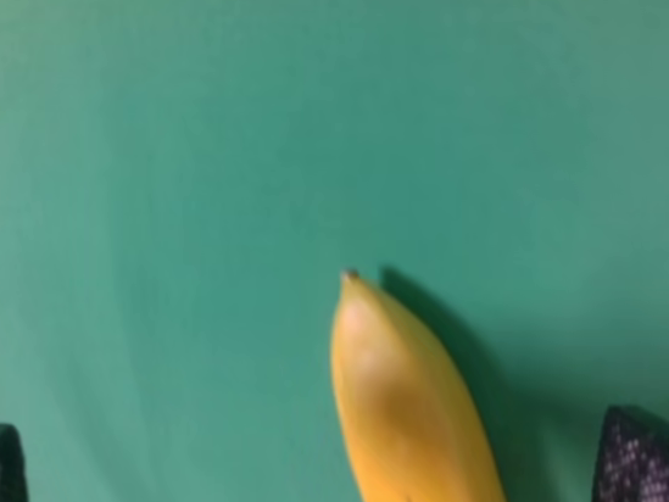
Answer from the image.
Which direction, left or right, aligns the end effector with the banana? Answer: Looks like right.
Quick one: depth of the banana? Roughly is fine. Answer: Looks like 16 centimetres.
